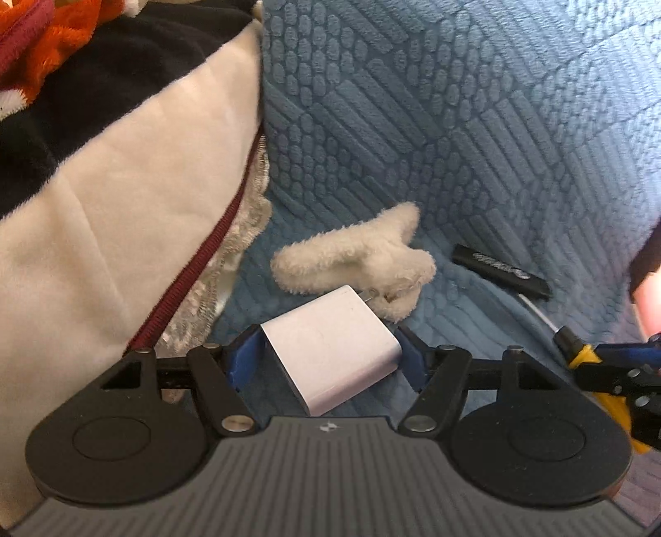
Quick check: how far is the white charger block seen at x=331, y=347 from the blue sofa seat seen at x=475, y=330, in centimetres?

10.9 centimetres.

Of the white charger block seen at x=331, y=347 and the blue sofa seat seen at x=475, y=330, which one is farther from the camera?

The blue sofa seat.

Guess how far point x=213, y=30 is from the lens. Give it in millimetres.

131 millimetres.

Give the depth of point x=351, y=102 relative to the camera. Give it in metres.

0.182 metres.

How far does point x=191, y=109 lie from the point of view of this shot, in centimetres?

12.0 centimetres.

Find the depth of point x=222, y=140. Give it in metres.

0.146 metres.

